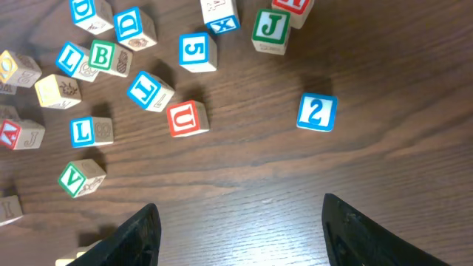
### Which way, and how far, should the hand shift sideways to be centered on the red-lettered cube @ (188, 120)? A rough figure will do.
left 2 inches

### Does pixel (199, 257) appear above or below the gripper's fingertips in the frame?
below

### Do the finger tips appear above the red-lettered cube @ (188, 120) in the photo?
no

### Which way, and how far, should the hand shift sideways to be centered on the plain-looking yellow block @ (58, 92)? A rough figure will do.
left 8 inches

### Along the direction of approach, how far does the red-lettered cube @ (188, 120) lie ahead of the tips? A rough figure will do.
6 inches

